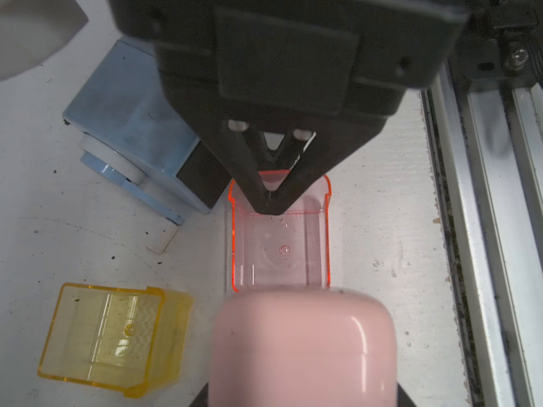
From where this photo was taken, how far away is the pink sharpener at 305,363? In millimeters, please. 67
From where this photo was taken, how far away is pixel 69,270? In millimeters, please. 180
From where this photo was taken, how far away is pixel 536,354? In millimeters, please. 134
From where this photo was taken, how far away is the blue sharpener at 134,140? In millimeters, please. 143
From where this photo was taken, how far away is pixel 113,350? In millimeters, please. 159
